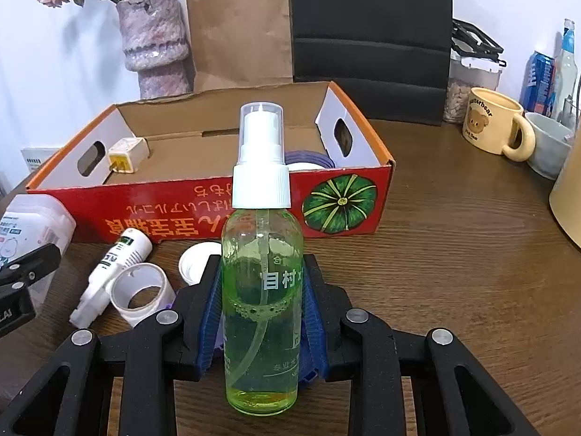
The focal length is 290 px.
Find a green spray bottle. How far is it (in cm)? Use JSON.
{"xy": [262, 291], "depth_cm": 9.4}
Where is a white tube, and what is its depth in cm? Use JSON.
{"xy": [111, 272], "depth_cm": 18.4}
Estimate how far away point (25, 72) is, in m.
0.685
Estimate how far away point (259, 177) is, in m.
0.105
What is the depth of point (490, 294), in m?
0.163
